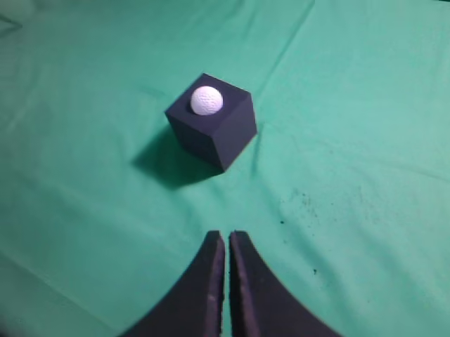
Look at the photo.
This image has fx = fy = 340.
narrower than 18 millimetres, the ball at (207, 99)? Write 1 for yes and 0 for no.
0
